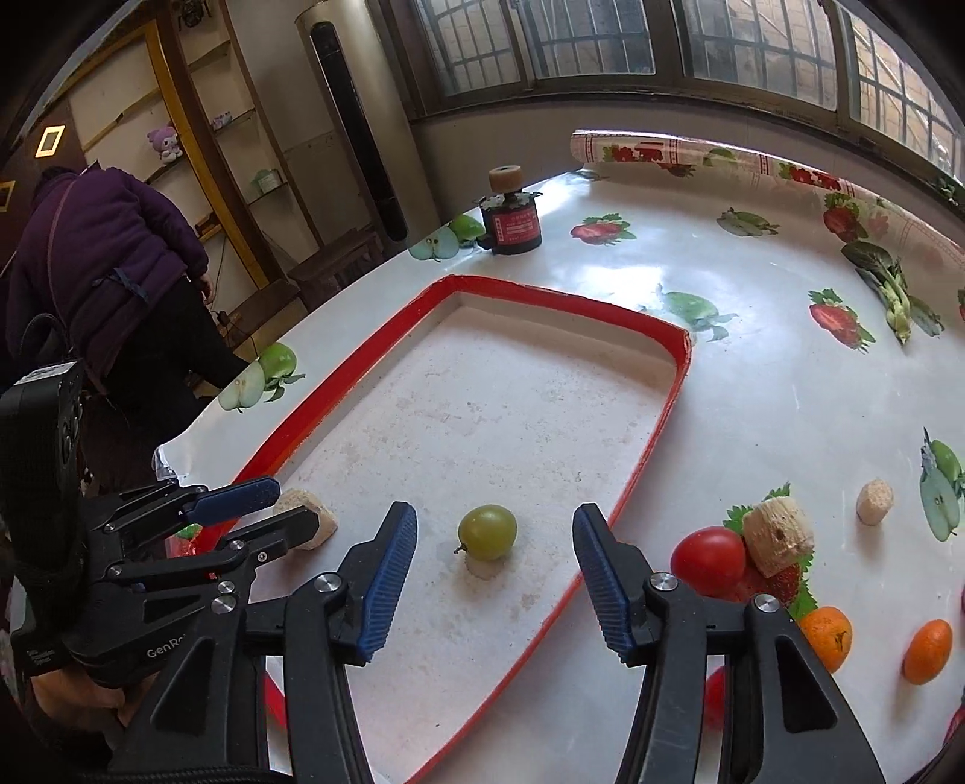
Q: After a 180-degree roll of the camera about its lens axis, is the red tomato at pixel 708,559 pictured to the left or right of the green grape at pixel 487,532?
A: left
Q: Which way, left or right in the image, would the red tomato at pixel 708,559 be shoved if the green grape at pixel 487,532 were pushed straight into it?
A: right
